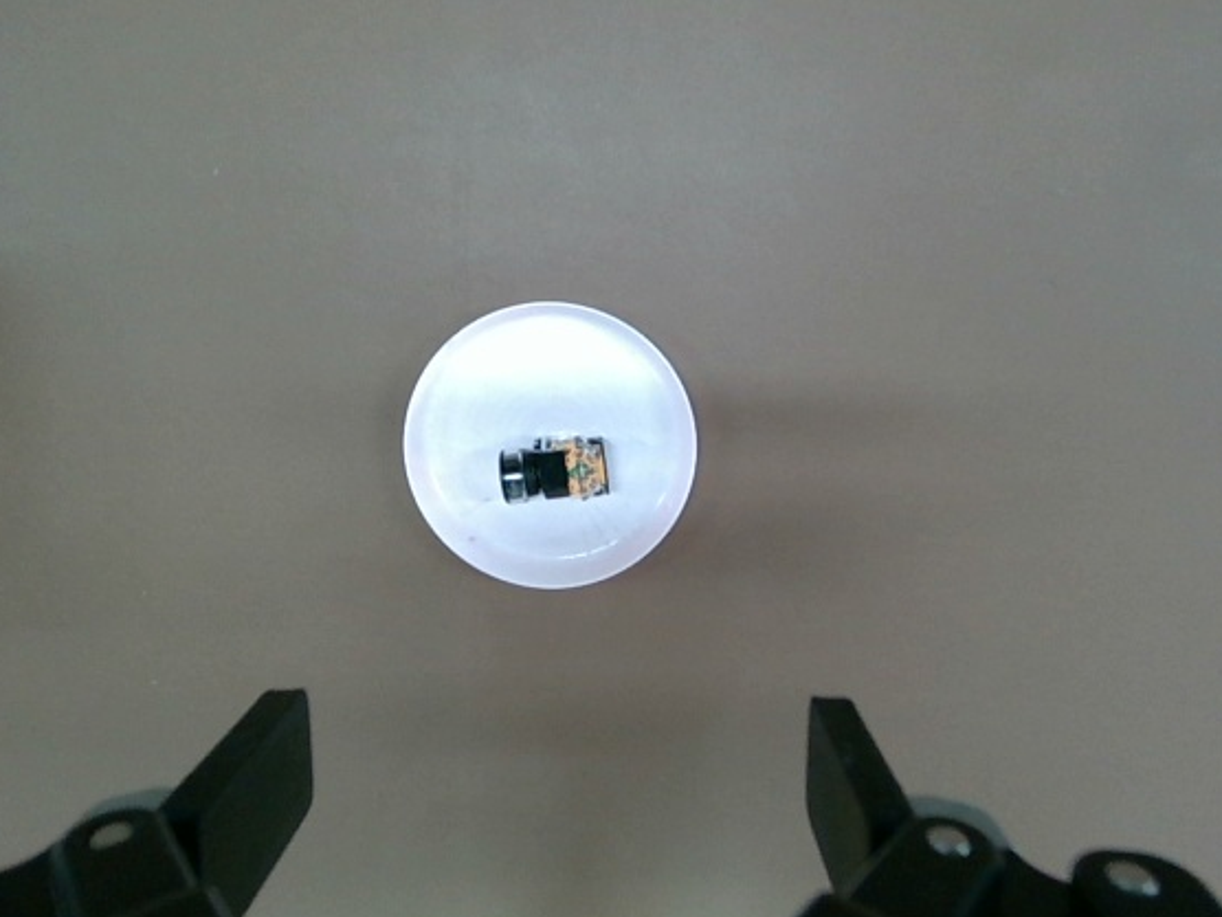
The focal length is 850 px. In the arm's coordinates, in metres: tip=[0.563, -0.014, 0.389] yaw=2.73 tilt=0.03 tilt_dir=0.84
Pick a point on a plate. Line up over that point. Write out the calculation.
Plate: pixel (541, 370)
Where the gripper would land: (605, 413)
Gap right in the image ≈ -0.041 m
Gap up in the image ≈ 0.029 m
Image right, in the arm's axes = (cos(yaw), sin(yaw)) = (cos(2.73), sin(2.73)) = (-0.916, 0.400)
Image up, in the arm's axes = (-sin(yaw), cos(yaw)) = (-0.400, -0.916)
Move = gap right · image right + gap up · image up = -0.041 · (-0.916, 0.400) + 0.029 · (-0.400, -0.916) = (0.026, -0.043) m
Goal = tip + move = (0.563, -0.014) + (0.026, -0.043) = (0.589, -0.057) m
Distance to move = √(0.026² + (-0.043)²) = 0.050 m
Lined up before moving (within 0.02 m)? 0.050 ≥ 0.02, so no
